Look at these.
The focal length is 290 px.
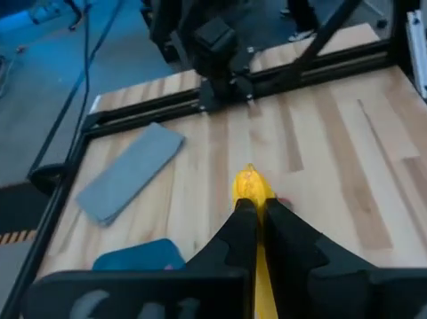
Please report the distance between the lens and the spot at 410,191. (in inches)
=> 15.7 inches
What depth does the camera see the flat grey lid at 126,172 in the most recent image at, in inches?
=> 23.9 inches
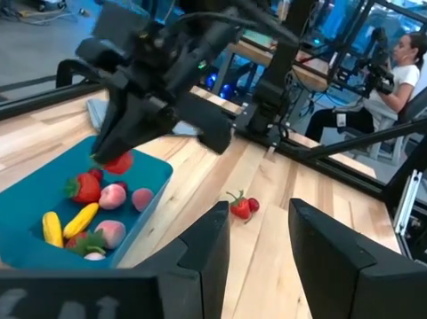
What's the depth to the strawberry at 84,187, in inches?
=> 14.8 inches
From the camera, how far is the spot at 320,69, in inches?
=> 81.0 inches
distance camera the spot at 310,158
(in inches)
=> 27.6 inches
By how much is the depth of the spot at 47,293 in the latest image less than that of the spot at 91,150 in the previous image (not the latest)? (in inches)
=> 26.5 inches
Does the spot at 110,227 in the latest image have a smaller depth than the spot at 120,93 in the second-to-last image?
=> yes
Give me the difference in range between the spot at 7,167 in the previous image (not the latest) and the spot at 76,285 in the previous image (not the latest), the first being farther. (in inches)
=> 93.6 inches
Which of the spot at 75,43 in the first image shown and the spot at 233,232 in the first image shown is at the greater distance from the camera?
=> the spot at 75,43 in the first image shown
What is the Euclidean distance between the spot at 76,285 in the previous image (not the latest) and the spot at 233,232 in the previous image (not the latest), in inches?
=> 1.8 inches
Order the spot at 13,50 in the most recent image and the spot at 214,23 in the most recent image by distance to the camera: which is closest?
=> the spot at 214,23 in the most recent image
